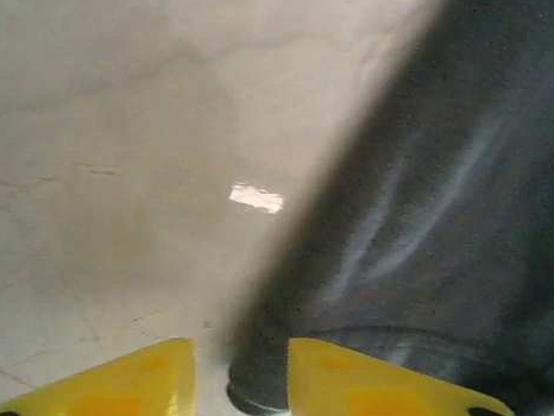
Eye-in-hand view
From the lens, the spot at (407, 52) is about 0.098 m away.
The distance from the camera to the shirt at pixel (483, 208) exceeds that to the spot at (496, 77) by 0.027 m.
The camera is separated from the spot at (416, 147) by 0.111 m.
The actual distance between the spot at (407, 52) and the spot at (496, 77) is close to 0.025 m.
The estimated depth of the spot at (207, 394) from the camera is 0.135 m.
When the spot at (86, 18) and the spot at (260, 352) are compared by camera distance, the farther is the spot at (260, 352).
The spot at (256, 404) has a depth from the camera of 0.137 m.
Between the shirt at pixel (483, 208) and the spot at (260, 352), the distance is 0.074 m.
